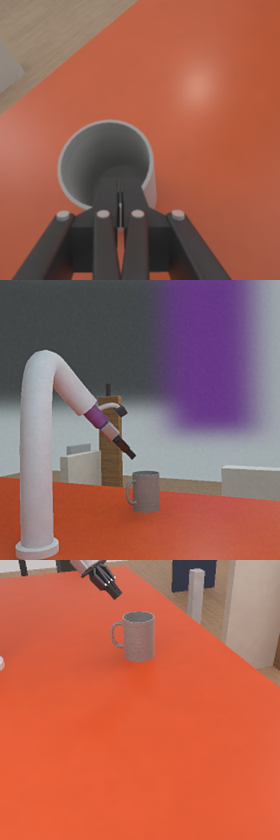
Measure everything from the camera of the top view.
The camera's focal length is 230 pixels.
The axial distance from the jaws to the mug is 6.2 inches.
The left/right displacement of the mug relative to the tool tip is 0.7 inches to the left.
